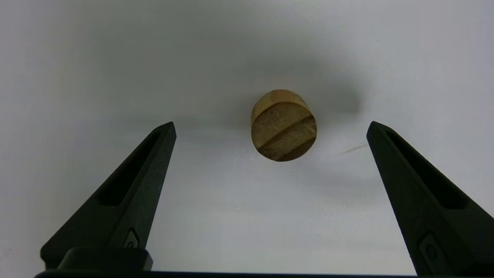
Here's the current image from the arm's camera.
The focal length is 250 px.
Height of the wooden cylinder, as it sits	23 millimeters
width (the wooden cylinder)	30 millimeters
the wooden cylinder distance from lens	118 millimeters
